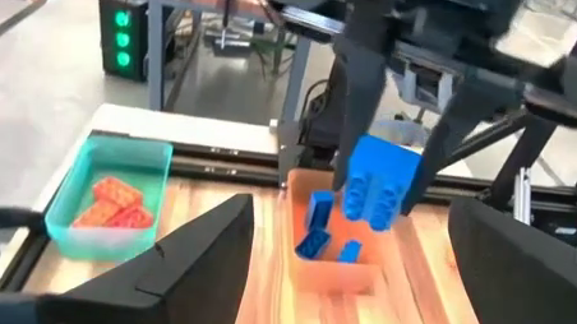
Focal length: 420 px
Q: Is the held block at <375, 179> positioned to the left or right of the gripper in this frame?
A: right
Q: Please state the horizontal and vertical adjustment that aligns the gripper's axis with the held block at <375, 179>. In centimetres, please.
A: right 2.0; down 4.3
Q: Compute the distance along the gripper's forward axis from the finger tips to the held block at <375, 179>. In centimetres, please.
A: 11.7
